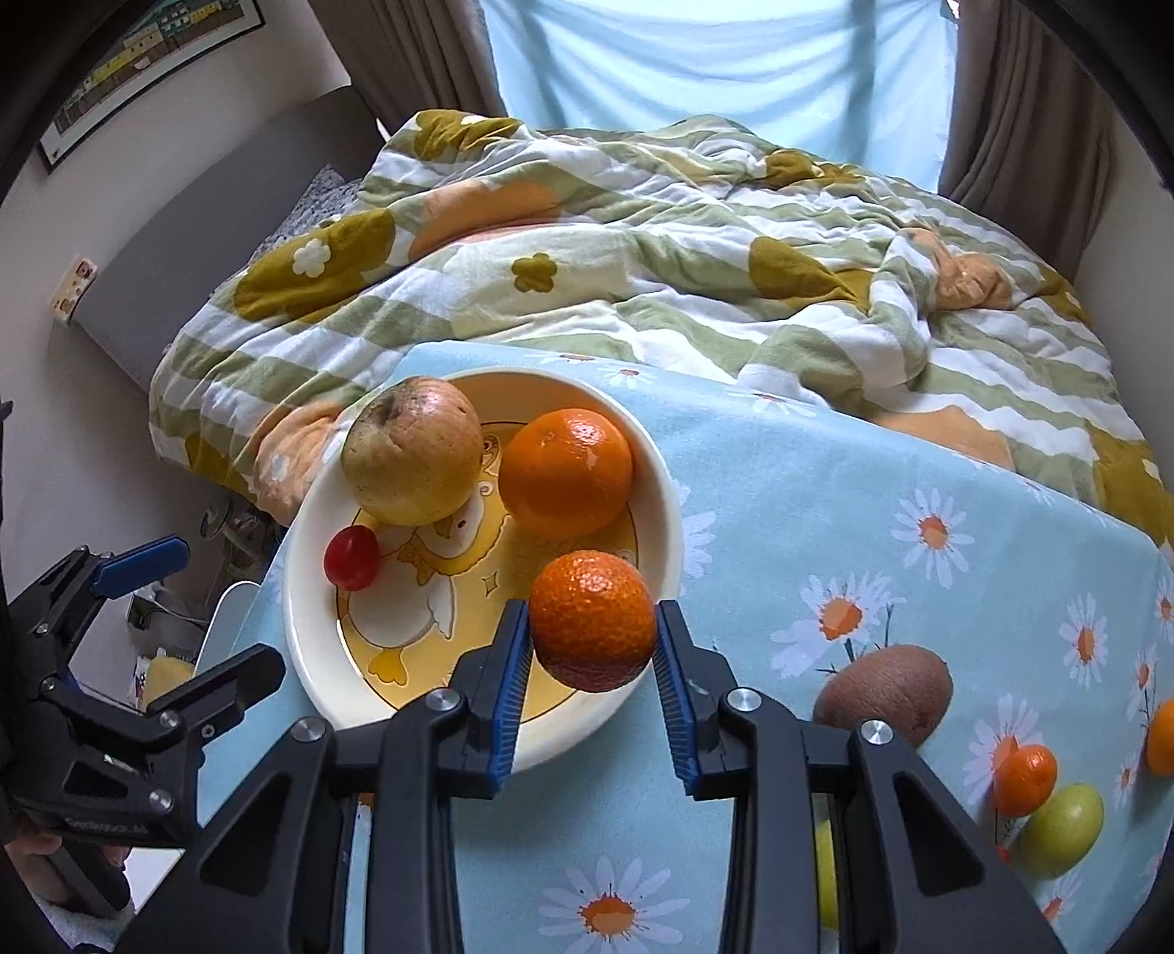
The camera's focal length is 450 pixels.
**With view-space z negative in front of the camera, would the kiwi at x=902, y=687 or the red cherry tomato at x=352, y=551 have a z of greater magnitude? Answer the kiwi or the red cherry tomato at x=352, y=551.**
The red cherry tomato

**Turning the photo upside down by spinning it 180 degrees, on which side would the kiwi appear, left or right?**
Left

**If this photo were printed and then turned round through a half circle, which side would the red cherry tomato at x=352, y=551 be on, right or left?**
Right

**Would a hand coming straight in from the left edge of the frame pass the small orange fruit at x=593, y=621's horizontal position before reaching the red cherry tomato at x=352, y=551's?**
No

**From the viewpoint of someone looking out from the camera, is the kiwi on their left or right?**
Right

